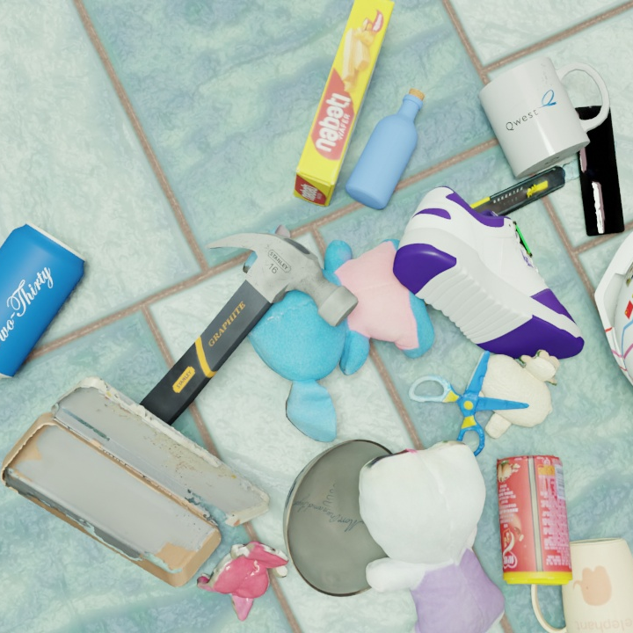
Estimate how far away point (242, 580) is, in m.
0.779
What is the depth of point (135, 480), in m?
0.719
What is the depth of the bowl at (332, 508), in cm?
79.9
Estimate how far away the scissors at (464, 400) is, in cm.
83.3
